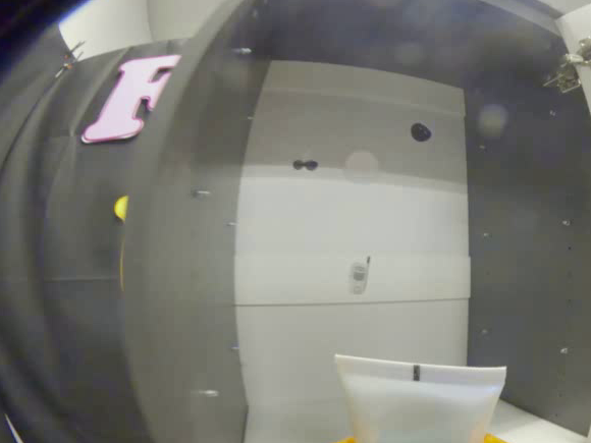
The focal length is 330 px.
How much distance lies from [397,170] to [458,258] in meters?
0.232

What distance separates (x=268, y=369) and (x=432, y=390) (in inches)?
20.42

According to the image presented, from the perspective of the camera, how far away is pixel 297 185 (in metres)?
0.598

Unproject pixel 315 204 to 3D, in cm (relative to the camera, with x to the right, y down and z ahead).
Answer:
(3.5, -3.5, 59.5)

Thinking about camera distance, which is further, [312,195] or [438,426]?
[312,195]

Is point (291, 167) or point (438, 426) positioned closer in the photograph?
point (438, 426)

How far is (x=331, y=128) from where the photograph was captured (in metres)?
0.626

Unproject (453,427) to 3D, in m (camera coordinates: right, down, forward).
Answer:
(0.042, 0.070, 0.070)

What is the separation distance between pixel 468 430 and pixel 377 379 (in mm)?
35

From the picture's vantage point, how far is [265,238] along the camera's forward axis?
1.890 feet

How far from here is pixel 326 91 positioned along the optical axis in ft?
2.106

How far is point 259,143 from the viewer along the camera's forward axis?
61.2 cm

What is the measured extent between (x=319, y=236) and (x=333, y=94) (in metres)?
0.341

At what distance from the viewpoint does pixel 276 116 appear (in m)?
0.626

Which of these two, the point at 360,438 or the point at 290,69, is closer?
the point at 360,438

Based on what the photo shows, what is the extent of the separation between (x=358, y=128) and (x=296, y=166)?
153mm

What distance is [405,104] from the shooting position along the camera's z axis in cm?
64.1

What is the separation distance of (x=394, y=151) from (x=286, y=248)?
29.9cm

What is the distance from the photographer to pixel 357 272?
1.859 feet

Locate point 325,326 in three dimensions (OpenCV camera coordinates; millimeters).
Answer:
(47, 207, 547)

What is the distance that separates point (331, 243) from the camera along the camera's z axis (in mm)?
581
